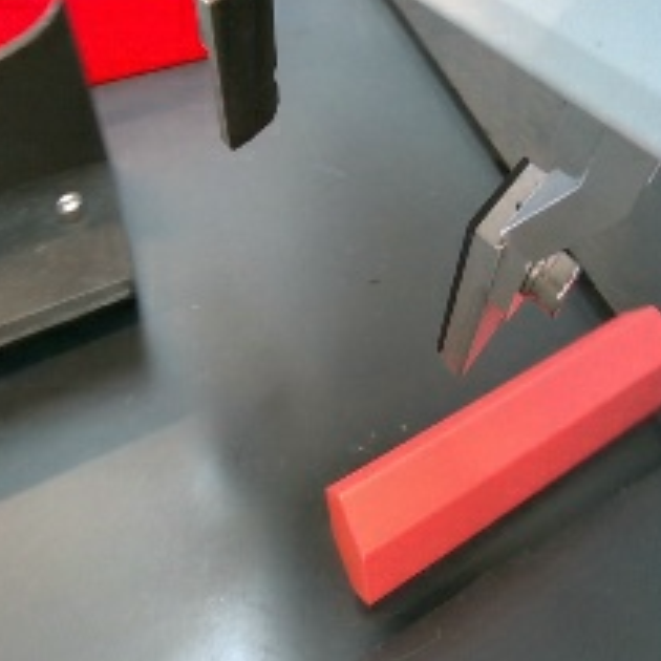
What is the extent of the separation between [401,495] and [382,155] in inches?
6.58

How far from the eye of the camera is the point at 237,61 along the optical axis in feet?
0.484

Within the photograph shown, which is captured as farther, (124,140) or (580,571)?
(124,140)

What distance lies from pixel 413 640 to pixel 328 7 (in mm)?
319

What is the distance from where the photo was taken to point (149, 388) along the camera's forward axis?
210 millimetres

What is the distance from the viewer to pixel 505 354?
0.746 ft

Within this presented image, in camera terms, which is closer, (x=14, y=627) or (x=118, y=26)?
(x=14, y=627)

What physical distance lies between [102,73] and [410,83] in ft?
0.640

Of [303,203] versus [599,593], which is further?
[303,203]

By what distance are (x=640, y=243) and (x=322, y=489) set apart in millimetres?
167

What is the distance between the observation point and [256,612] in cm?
17.4

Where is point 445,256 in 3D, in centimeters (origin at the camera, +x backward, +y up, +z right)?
(-25.2, 2.9, 5.9)

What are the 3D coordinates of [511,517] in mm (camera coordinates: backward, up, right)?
(-193, -55, 70)

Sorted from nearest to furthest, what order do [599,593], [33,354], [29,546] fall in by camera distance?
1. [599,593]
2. [29,546]
3. [33,354]

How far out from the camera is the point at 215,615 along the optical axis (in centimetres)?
17.3

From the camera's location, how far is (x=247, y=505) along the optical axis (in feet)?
0.624

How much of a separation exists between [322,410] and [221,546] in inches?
2.25

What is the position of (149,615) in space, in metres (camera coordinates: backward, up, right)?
(-0.171, -0.074, -0.063)

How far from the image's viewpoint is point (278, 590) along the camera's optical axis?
0.583 ft

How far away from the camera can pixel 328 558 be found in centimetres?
18.3

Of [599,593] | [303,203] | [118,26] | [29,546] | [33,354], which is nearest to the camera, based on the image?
[599,593]

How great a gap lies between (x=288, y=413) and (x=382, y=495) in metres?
0.058

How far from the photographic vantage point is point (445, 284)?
0.799 ft
